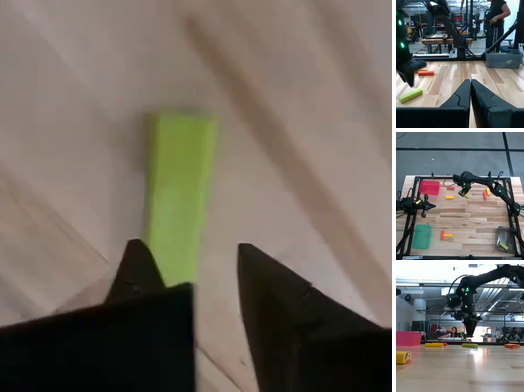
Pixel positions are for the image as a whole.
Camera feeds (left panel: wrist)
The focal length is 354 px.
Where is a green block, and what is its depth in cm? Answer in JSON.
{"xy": [178, 173], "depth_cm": 15.4}
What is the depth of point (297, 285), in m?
0.076
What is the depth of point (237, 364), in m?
0.210
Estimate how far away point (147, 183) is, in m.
0.158
